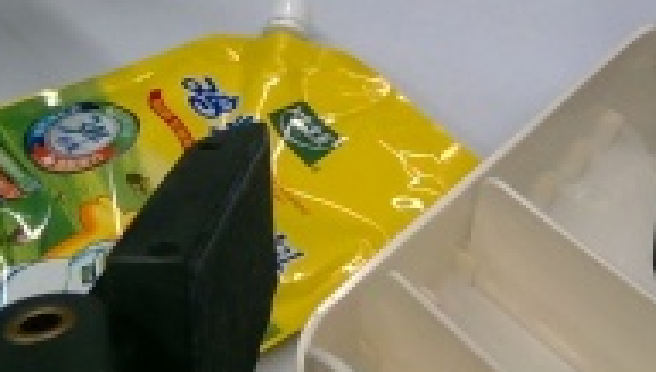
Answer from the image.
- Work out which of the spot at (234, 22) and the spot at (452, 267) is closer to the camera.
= spot at (452, 267)
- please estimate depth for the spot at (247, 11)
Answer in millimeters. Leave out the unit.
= 374
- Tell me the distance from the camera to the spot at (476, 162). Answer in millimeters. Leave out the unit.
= 297
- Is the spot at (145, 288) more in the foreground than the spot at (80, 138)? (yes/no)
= Yes
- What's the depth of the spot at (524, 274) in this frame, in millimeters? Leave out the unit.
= 245
